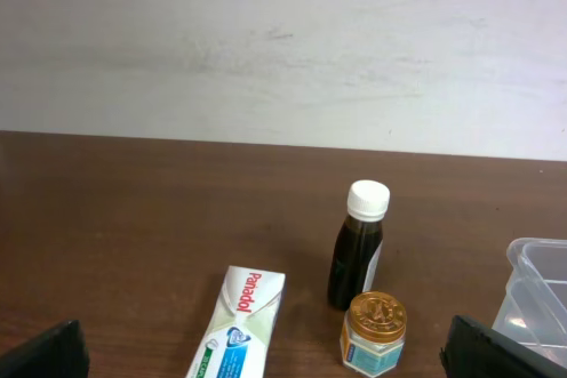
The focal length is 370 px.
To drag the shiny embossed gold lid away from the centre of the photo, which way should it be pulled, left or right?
right
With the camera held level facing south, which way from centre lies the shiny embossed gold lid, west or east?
west
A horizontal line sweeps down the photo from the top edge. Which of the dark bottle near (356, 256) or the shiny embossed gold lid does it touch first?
the dark bottle
